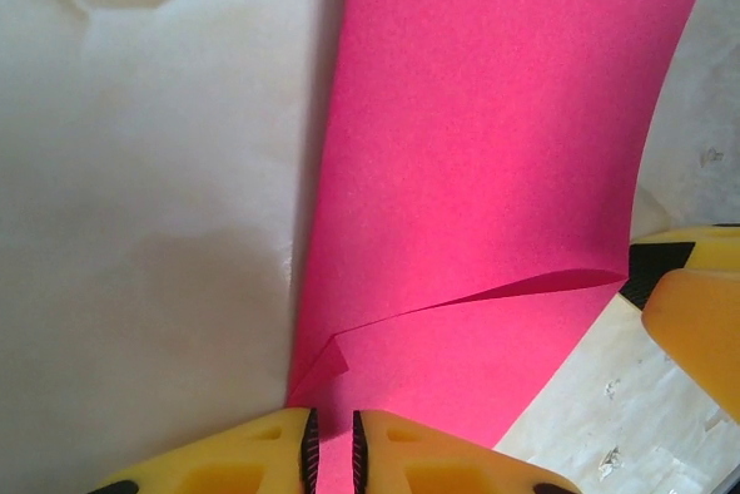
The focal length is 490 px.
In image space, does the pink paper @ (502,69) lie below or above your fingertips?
Above.
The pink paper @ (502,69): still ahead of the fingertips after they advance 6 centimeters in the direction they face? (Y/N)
N.
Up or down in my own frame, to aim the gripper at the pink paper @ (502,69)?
Up.
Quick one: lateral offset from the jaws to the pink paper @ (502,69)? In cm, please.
3.1 centimeters to the right.
